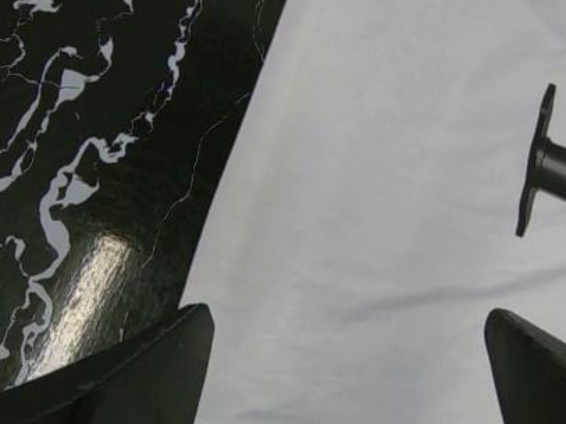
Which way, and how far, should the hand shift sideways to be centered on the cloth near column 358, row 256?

About 0.1 inches to the right.

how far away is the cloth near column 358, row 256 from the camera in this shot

Its depth is about 14.0 inches.

